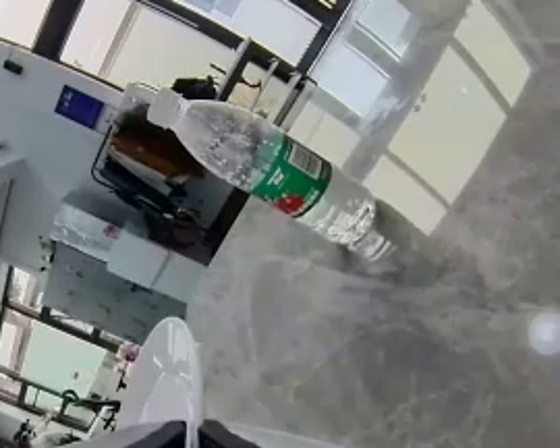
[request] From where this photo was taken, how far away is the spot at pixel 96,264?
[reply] ~9.2 ft
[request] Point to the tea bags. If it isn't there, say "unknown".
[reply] unknown
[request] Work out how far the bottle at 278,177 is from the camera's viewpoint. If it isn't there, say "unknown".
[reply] ~0.9 ft
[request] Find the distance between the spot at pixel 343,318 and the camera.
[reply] ~0.9 ft
